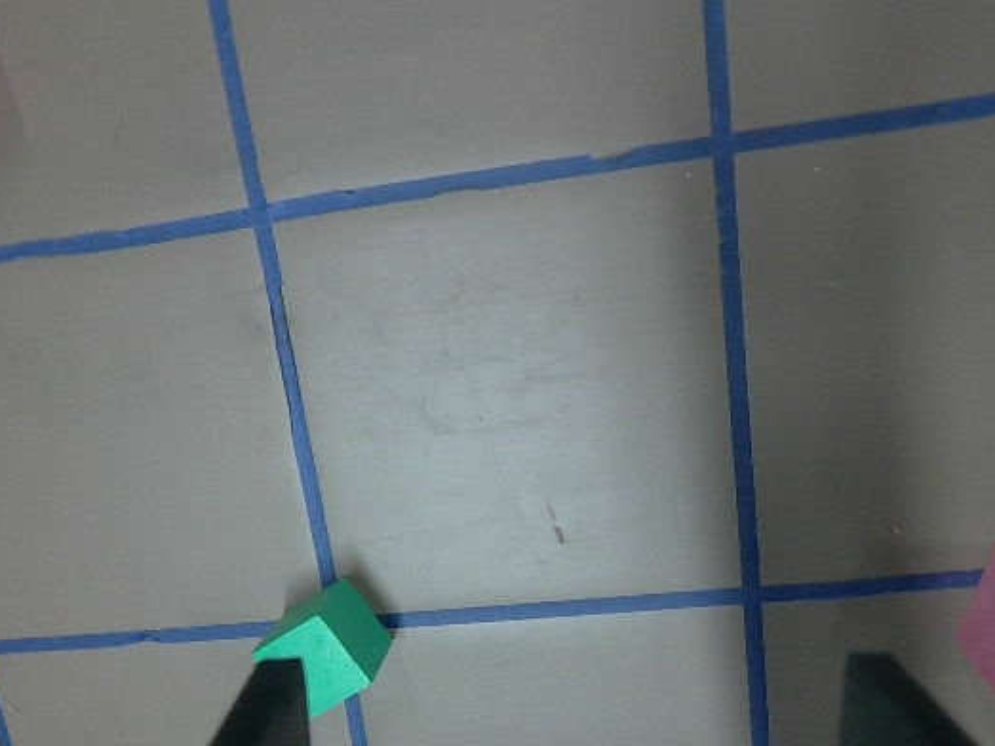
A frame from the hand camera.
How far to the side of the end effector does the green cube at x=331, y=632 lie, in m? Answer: Left by 0.111 m.
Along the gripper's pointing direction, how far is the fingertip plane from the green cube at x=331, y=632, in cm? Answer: About 28.9 cm.
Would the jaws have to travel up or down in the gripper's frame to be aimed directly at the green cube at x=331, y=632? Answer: Down.
